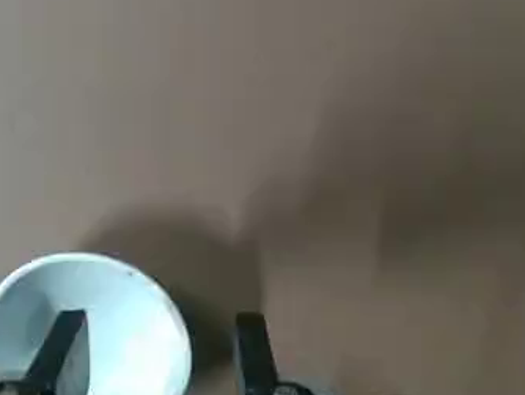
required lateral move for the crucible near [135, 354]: left
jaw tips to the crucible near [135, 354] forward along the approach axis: 1.2 in
